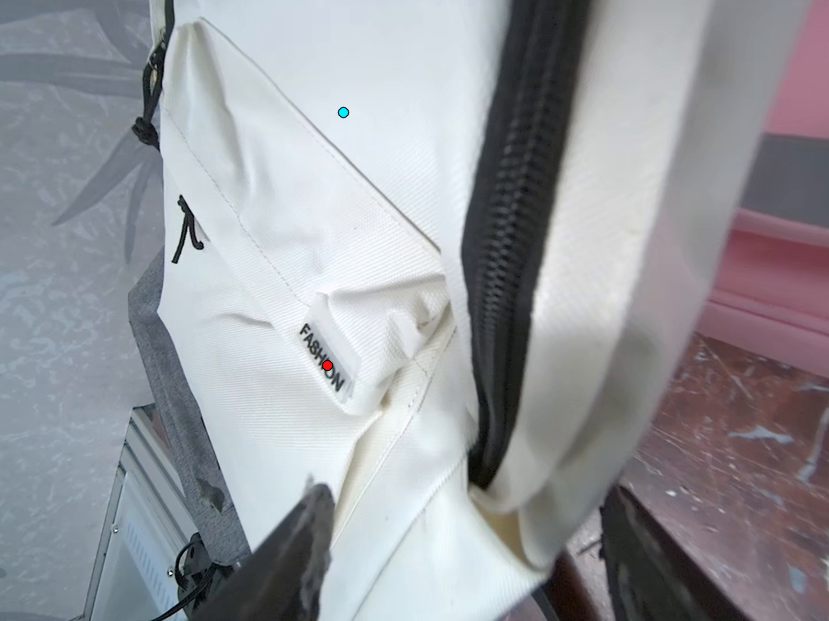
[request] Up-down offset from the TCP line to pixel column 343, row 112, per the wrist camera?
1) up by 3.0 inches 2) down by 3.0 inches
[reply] 1)
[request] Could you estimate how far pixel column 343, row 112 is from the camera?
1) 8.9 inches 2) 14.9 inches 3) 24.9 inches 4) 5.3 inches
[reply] 4)
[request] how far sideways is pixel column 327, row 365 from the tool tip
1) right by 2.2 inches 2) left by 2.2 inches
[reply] 2)
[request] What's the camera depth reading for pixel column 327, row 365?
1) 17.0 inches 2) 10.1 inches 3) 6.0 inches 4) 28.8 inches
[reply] 3)
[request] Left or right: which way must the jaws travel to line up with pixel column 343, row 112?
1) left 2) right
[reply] 1)
